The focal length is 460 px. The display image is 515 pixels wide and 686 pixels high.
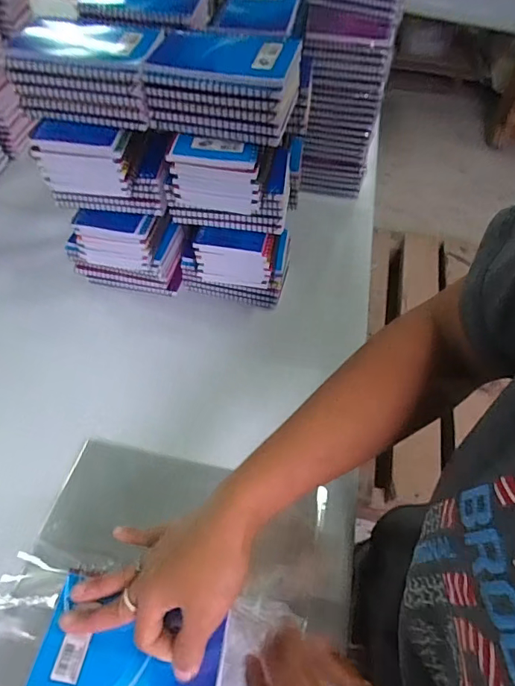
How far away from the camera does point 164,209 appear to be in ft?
1.748

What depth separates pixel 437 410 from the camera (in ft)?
1.103

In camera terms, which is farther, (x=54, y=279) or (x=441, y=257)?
(x=441, y=257)

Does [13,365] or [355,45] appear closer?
[13,365]

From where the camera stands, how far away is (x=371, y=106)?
2.131ft

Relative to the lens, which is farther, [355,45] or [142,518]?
[355,45]

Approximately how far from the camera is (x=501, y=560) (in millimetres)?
214

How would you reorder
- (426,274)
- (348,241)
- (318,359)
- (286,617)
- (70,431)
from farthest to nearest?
1. (426,274)
2. (348,241)
3. (318,359)
4. (70,431)
5. (286,617)

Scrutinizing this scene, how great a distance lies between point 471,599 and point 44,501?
0.393 meters

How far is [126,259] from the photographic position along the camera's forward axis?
55.8 centimetres

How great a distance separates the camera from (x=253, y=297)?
612 mm

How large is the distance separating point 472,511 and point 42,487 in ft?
1.334

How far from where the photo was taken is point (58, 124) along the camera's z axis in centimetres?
45.3

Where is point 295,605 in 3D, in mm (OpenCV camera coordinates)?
(33, 228, 405)

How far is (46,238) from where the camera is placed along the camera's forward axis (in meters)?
0.673

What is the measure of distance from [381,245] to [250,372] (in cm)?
121.2

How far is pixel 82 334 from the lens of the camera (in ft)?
1.847

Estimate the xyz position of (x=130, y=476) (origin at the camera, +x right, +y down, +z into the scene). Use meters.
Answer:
(-0.130, 0.136, 0.472)

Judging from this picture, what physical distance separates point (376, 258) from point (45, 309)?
1.236 meters

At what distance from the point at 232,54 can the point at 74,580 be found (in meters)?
0.491

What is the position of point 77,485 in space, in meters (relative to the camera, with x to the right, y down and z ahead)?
(-0.177, 0.141, 0.453)

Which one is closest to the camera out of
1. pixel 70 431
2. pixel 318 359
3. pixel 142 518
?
pixel 142 518

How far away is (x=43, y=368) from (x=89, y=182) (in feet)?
0.726
